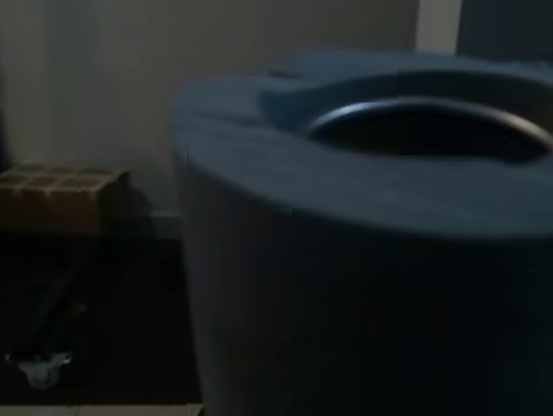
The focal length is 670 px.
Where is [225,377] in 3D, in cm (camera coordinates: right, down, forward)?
(-0.6, 2.0, 7.8)

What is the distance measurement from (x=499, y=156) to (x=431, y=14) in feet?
2.125

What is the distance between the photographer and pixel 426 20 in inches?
27.82

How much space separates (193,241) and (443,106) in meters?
0.037

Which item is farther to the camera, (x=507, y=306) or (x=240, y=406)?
(x=240, y=406)

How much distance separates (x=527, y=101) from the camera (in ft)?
0.269

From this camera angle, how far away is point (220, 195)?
0.066m

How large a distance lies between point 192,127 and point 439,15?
0.641 metres

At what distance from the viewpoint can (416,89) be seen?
87 millimetres

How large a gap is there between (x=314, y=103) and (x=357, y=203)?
28mm

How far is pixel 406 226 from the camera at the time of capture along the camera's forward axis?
0.057m

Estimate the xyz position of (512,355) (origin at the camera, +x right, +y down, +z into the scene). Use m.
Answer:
(0.022, 0.014, 0.062)

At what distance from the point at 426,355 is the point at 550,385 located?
0.050 ft

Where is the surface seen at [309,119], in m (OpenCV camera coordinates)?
(0.004, -0.011, 0.085)

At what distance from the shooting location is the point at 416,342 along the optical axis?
62 mm

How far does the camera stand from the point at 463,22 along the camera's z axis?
0.607 metres

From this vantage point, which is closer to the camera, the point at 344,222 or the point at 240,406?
the point at 344,222

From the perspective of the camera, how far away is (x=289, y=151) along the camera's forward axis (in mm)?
68

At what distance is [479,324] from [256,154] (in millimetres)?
27

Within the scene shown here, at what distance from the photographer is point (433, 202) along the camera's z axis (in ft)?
0.198
